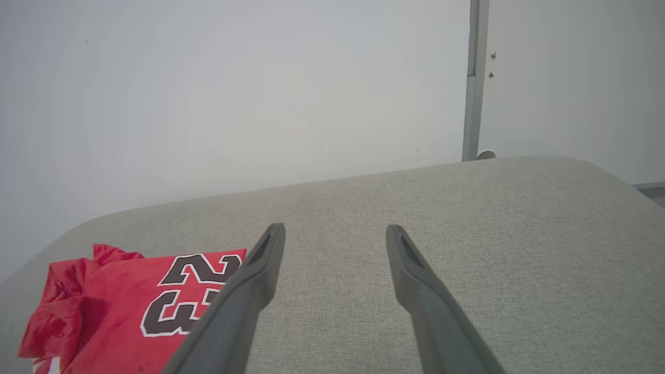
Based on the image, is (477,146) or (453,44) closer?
(453,44)

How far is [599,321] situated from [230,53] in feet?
2.159

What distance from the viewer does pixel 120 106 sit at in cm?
59.9

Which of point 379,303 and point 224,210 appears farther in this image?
point 224,210

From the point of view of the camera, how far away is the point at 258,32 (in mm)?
501

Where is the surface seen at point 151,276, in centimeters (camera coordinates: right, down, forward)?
(-19.2, 9.5, 27.1)

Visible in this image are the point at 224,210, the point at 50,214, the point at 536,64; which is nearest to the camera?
the point at 224,210

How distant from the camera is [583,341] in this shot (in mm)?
184

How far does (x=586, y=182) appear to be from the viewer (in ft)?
1.076

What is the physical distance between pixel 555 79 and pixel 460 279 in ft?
2.015

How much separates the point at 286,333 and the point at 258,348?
2.7cm

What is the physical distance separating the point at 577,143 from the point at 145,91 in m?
1.061

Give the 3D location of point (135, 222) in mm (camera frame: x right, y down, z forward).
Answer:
(-390, 70, 506)

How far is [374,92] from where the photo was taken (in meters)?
0.546

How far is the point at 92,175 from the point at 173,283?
0.696m

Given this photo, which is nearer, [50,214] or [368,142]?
[368,142]

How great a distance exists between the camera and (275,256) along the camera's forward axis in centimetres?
9.2

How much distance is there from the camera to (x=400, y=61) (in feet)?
1.682

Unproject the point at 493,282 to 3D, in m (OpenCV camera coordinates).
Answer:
(0.149, 0.087, 0.234)

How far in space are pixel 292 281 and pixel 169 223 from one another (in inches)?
11.96

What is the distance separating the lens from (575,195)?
12.16 inches

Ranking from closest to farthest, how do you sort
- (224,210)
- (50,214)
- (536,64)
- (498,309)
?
(498,309) → (224,210) → (536,64) → (50,214)

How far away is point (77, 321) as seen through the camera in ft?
0.743
